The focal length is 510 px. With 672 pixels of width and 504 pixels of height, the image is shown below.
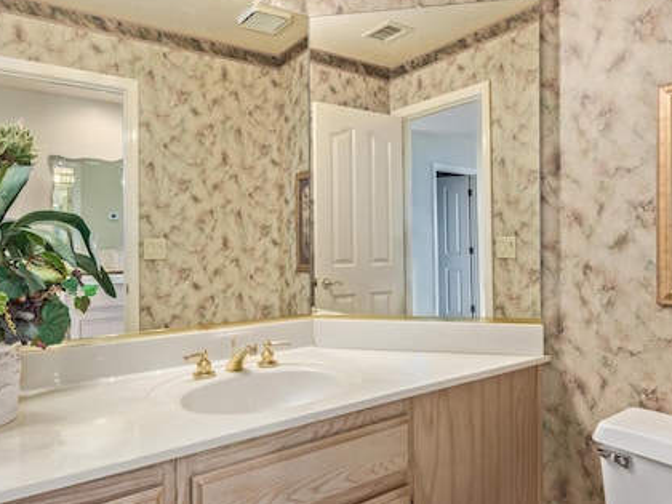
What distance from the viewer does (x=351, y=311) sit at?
69.3 inches

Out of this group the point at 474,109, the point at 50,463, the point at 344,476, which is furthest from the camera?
the point at 474,109

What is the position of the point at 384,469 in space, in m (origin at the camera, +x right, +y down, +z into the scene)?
(0.12, 0.52, 1.22)

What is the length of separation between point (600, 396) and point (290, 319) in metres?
0.98

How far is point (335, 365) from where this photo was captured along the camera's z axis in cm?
151

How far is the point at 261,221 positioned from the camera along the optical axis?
1.70 m

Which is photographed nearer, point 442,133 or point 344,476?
point 344,476

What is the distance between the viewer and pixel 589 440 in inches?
59.8

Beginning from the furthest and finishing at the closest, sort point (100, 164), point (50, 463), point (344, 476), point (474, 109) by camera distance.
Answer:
point (474, 109), point (100, 164), point (344, 476), point (50, 463)

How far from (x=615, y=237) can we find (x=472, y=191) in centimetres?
44

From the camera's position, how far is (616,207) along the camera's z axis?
4.72 ft

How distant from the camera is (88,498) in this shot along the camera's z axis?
859 millimetres

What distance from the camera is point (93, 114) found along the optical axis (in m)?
1.37

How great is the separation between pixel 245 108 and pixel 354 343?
2.84 feet

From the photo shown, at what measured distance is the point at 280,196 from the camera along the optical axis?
1.73 metres

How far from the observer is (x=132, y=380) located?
137cm

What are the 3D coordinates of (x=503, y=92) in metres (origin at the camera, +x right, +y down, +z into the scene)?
(0.54, -0.52, 1.63)

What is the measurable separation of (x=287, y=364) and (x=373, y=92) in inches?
37.6

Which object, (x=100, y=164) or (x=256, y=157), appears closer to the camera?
(x=100, y=164)

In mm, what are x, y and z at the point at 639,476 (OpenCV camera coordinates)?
(716, 528, 1214)

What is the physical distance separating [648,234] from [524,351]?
1.61ft

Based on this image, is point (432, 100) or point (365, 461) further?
point (432, 100)

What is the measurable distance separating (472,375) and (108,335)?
991 mm
